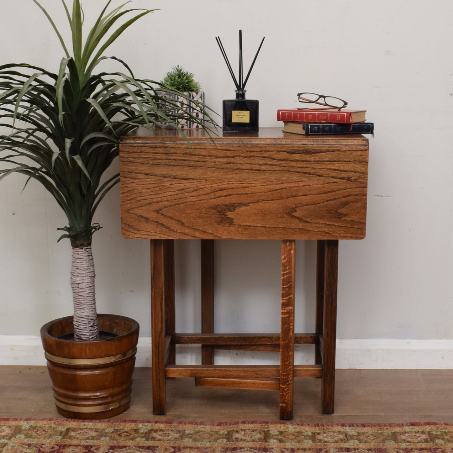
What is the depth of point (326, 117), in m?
3.011
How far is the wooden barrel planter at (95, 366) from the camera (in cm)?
304.8
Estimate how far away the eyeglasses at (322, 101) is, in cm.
328.1
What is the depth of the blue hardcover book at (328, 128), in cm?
299.4
